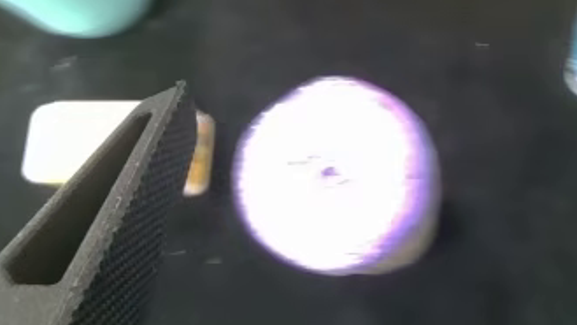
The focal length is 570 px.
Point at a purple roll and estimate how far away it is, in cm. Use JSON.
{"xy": [337, 176], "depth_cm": 18.1}
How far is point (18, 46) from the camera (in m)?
0.35
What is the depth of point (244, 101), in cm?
32.1
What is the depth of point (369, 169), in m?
0.18
